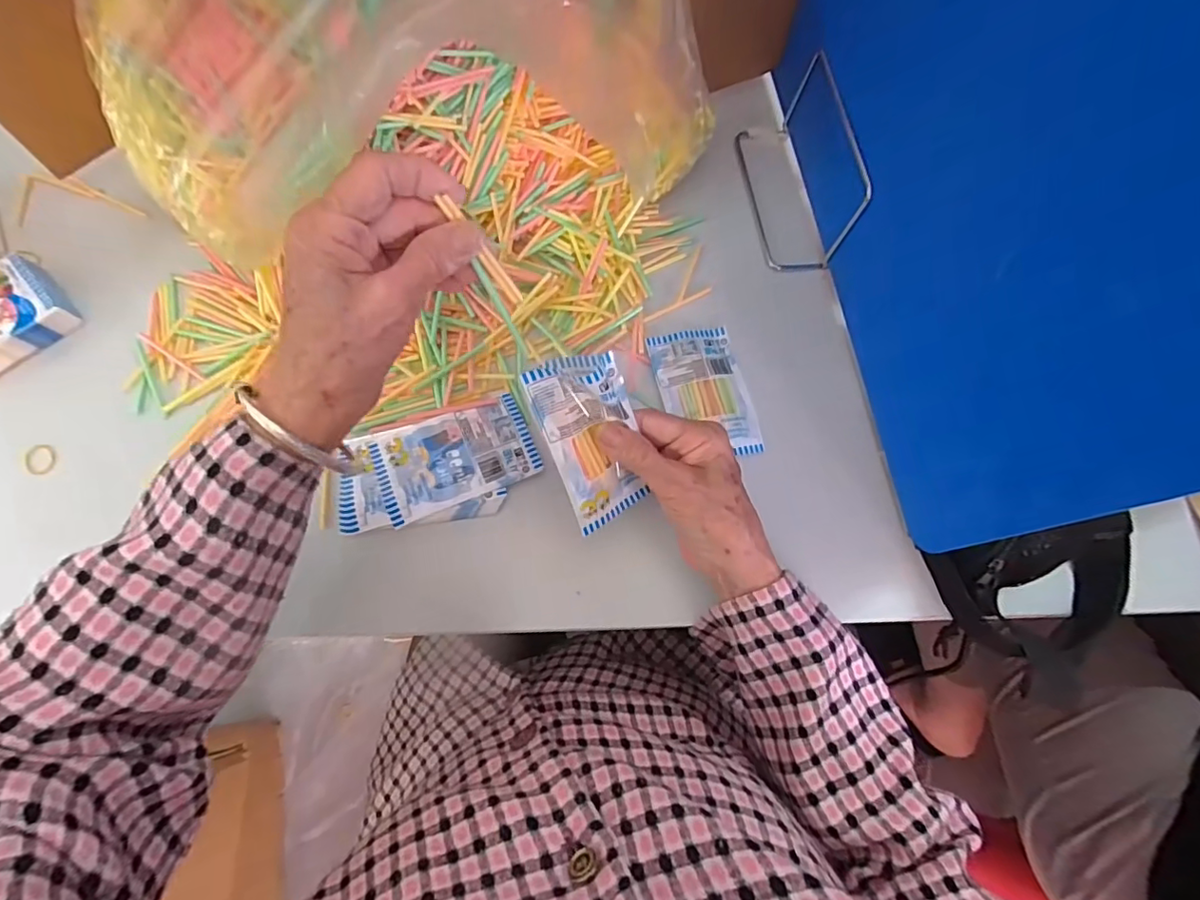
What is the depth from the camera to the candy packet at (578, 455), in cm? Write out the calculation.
Edge pixels: (553, 359), (619, 515)
Actual size across the line of sight ~ 9.9 cm
Size in the image = sqrt((619 - 553)**2 + (515 - 359)**2) = 169 px
Focal length ~ 540 px
Depth = focal length * actual size / size in the image = 540 * 9.9 / 169 = 31.6 cm
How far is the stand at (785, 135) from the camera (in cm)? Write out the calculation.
Edge pixels: (822, 51), (779, 272)
Actual size across the line of sight ~ 18.0 cm
Size in the image = sqrt((822 - 779)**2 + (272 - 51)**2) = 225 px
Depth = focal length * actual size / size in the image = 540 * 18.0 / 225 = 43.2 cm
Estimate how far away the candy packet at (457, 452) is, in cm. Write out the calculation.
Edge pixels: (377, 482), (532, 434)
Actual size across the line of sight ~ 11.3 cm
Size in the image = sqrt((532 - 377)**2 + (482 - 434)**2) = 162 px
Depth = focal length * actual size / size in the image = 540 * 11.3 / 162 = 37.7 cm
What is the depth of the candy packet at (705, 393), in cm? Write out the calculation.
Edge pixels: (698, 329), (738, 456)
Actual size across the line of sight ~ 10.0 cm
Size in the image = sqrt((738 - 698)**2 + (456 - 329)**2) = 133 px
Depth = focal length * actual size / size in the image = 540 * 10.0 / 133 = 40.6 cm
